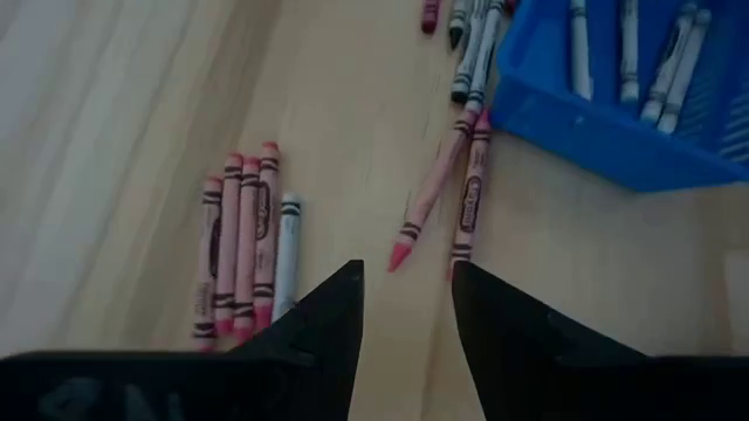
Of the red crayon @ (x=232, y=165) and the pink crayon @ (x=433, y=185), the object farther from the gripper's fingertips is the red crayon.
The blue basket @ (x=593, y=132) lies, in relation to the pink crayon @ (x=433, y=185), on the right side of it in the image.
